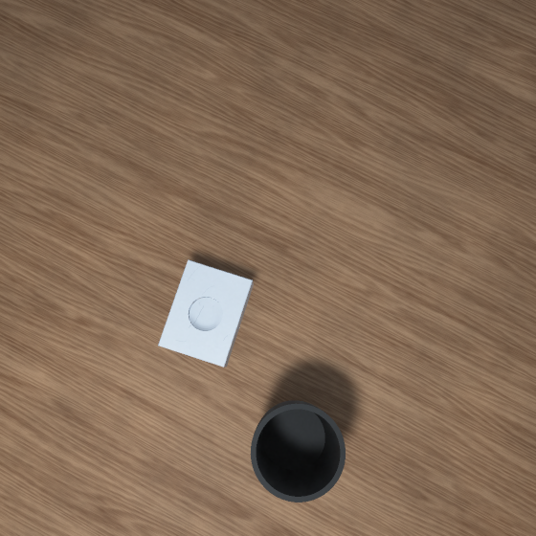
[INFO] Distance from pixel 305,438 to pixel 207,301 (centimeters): 12.7
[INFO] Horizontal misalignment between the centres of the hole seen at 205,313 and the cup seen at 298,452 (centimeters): 11.2
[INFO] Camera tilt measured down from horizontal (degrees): 81
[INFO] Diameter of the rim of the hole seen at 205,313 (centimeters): 2.6
